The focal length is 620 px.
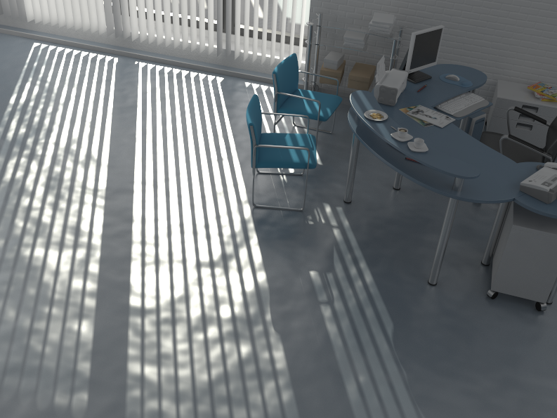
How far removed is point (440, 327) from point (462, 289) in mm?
419

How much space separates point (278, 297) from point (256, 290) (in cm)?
16

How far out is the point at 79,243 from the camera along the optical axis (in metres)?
4.31

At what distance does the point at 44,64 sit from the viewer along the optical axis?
22.0 feet

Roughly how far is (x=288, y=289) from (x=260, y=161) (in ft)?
3.40

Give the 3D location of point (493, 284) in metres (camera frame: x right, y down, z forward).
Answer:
(1.40, 0.49, 3.99)

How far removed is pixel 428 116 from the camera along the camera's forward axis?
4.49 meters

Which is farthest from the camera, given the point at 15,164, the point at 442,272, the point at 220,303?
the point at 15,164

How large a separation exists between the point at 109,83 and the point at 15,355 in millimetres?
3593

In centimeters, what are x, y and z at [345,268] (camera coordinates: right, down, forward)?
(46, 40, 424)

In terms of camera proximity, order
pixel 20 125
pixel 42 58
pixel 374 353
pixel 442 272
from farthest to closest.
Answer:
pixel 42 58
pixel 20 125
pixel 442 272
pixel 374 353

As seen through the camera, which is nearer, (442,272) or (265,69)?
(442,272)

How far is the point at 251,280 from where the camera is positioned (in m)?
4.09

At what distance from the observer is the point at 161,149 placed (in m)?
5.40

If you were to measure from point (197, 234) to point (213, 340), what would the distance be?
1012 millimetres

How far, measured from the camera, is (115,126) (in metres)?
5.69

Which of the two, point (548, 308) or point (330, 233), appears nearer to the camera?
point (548, 308)

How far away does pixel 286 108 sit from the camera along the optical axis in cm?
531

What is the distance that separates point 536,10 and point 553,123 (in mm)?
1370

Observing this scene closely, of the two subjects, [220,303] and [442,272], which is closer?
[220,303]

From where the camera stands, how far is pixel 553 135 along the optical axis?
457 cm

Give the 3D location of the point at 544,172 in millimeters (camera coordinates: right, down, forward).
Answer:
(1654, -228, 3810)

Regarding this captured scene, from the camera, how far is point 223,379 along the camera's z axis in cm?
342
